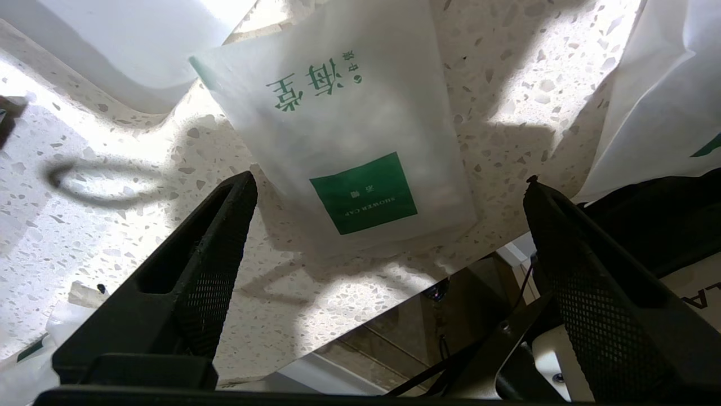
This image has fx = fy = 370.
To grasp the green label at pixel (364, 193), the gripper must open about 2.9 cm.
